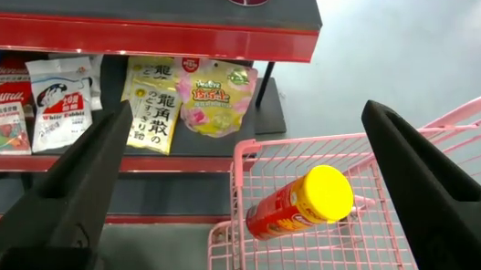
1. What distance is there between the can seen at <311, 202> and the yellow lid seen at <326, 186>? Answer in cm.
Roughly 3.1 cm.
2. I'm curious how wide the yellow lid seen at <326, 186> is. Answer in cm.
My estimate is 6.6 cm.
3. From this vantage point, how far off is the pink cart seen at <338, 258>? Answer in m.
It's 1.116 m away.
